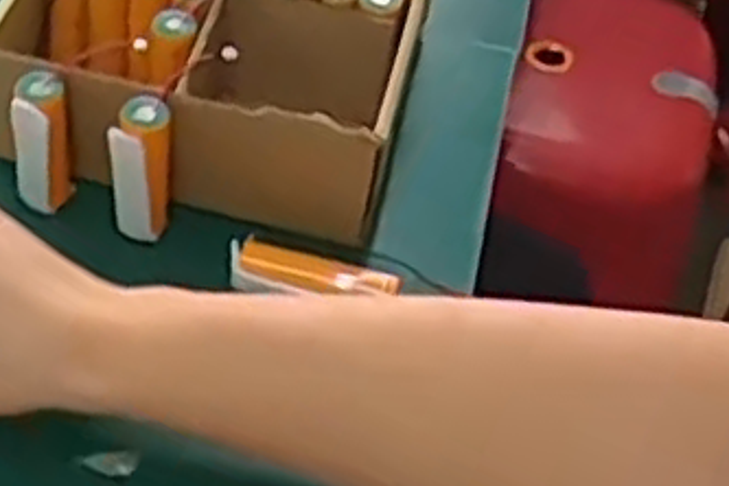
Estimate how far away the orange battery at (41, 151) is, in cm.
56.3
